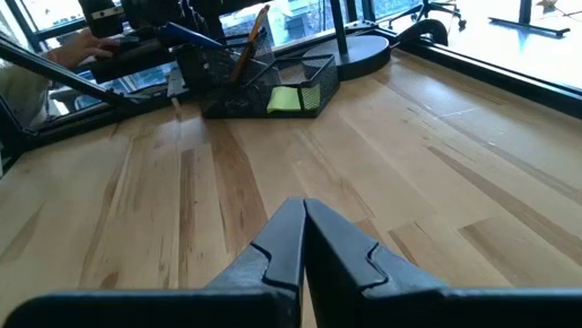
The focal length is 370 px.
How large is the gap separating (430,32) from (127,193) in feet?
1.83

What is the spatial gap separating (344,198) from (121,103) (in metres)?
0.52

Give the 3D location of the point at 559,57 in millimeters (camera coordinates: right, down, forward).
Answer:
(1792, -717, 2505)

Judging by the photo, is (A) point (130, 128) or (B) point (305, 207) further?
(A) point (130, 128)

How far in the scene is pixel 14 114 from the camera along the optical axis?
656mm

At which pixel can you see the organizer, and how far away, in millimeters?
(272, 89), 562 millimeters

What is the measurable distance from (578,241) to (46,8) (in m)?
3.91

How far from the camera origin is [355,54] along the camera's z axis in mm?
620

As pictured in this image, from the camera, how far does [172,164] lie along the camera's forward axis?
48.7cm

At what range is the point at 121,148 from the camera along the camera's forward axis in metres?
0.57

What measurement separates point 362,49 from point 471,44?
9.512 ft

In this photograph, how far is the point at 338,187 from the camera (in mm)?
369

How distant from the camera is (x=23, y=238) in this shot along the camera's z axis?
1.364 ft

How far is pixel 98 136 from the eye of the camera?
645 millimetres

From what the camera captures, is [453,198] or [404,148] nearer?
[453,198]

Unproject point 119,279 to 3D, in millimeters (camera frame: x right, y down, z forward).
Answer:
(-154, 104, 323)

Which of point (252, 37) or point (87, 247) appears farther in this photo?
point (252, 37)

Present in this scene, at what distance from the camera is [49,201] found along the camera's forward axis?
477mm
